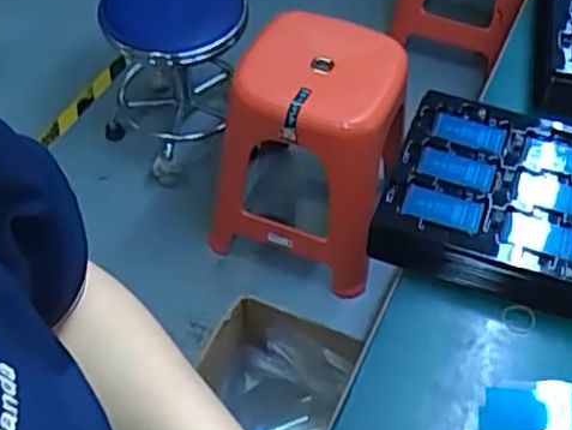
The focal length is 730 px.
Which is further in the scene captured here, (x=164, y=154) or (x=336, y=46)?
(x=164, y=154)

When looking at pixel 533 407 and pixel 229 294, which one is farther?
pixel 229 294

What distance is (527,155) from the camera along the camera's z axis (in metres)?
0.82

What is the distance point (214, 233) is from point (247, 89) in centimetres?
38.3

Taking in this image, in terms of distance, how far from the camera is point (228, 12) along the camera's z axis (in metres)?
1.64

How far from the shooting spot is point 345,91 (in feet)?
4.51

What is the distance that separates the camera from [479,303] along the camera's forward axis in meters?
0.77

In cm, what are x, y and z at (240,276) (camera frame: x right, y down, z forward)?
(-10.1, 13.8, 164.0)

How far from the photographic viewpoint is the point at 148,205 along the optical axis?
174.6 centimetres

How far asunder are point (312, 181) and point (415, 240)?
0.98 metres

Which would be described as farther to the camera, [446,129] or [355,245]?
[355,245]

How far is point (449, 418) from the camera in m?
0.69

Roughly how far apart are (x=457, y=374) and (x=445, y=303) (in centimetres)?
8.9

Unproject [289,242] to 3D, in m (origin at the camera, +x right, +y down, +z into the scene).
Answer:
(0.008, 0.057, 1.538)

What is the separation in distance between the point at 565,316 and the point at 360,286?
821 mm

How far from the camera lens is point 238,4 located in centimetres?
162.1

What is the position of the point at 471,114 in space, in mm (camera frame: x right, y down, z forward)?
(225, -121, 879)

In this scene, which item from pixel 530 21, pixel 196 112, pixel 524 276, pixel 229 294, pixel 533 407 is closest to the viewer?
pixel 533 407

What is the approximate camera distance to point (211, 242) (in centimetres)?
164.4

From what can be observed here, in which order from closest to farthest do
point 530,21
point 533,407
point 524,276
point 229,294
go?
point 533,407
point 524,276
point 530,21
point 229,294

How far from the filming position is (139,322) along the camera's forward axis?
42.2cm

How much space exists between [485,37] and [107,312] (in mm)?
1670

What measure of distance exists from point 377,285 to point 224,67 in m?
0.69
